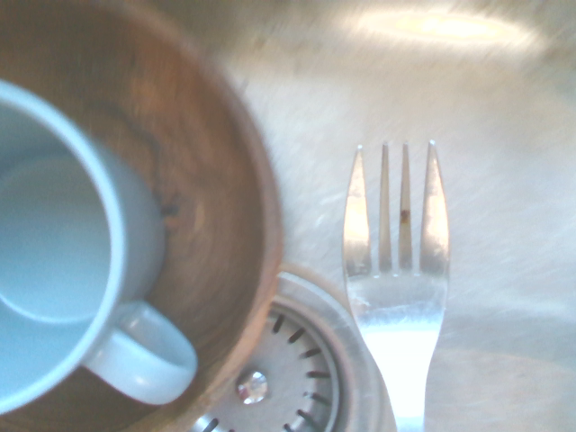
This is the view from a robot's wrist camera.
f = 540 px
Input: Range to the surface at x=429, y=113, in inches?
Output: I'd say 11.4 inches.
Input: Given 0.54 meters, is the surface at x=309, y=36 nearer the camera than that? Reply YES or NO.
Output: YES
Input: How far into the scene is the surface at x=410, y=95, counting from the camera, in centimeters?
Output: Maybe 29.0 centimeters.
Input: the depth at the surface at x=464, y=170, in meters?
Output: Roughly 0.289 meters.
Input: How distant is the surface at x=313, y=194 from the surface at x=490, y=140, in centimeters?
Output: Roughly 9.7 centimeters in a straight line.
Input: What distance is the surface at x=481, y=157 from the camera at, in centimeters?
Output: That's 28.9 centimeters.
